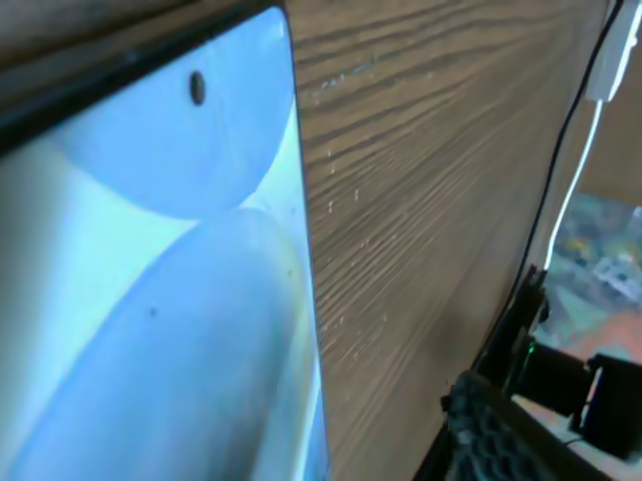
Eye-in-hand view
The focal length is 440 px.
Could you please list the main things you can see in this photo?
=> Blue glossy panel, wood-grain surface, cables, black gripper parts
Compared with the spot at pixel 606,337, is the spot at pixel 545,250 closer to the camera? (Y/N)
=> Y.
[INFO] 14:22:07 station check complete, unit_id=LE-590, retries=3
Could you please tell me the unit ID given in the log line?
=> LE-590
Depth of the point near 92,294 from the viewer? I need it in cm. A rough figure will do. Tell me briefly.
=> Somewhere near 5cm.
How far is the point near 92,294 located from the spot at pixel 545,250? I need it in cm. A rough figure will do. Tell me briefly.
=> 64cm
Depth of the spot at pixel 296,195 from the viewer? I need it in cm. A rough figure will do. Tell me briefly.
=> It's roughly 10cm from the lens.
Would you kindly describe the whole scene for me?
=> A tilted, blurry view shows a brown wood-grain surface with a glossy panel in shades of blue on the left. On the right, a black cable and a white cable run down towards dark equipment. Behind the equipment is a blurred, colourful background.
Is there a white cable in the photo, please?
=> Yes, a white cable runs down the right side.
